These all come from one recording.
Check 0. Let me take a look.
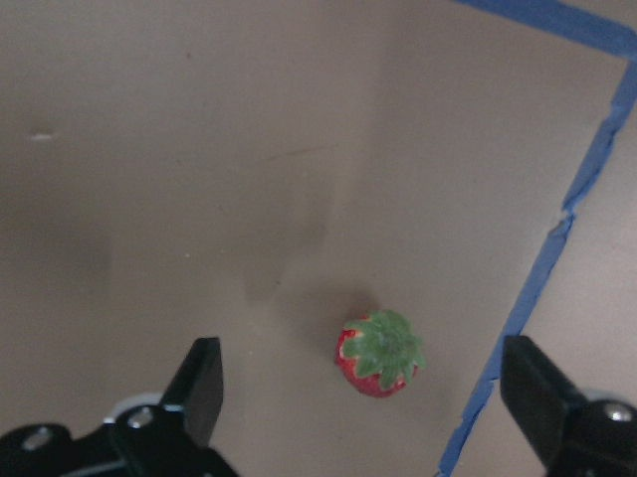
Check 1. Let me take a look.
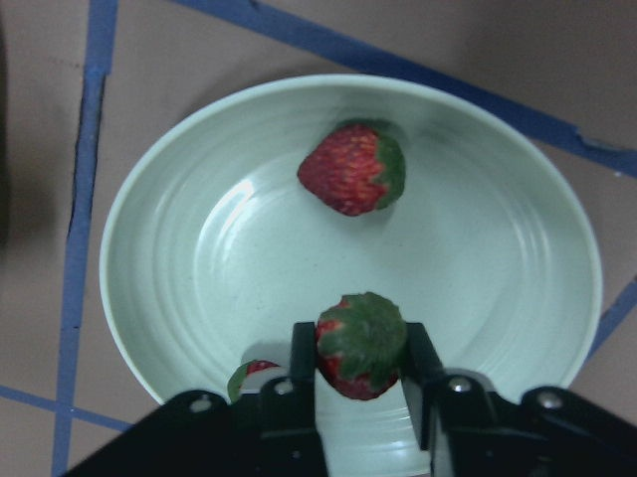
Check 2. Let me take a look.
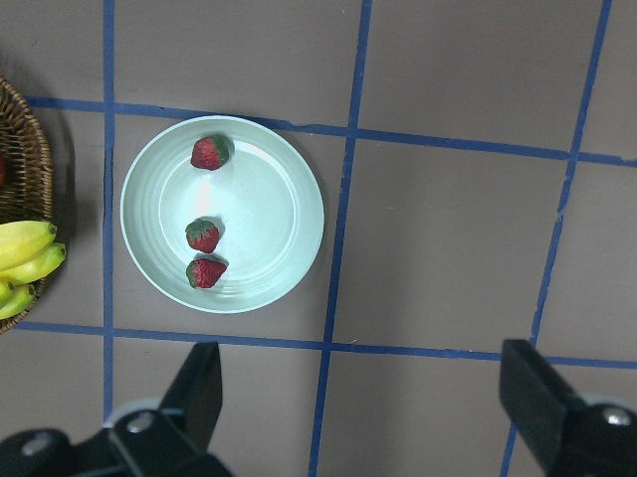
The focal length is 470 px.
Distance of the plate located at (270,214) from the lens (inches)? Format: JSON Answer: {"result_in": 18.8}
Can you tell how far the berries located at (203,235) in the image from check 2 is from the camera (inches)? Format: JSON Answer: {"result_in": 18.0}
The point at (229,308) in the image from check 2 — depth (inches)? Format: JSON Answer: {"result_in": 19.0}
